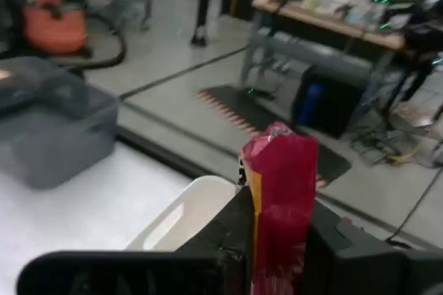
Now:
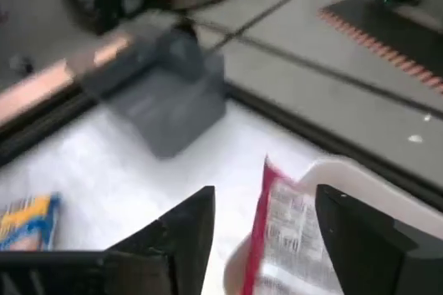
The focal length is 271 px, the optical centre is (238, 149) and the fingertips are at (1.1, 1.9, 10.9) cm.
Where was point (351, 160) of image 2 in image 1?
[223, 177]
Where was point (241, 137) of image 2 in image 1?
[126, 174]
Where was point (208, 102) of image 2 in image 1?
[97, 139]
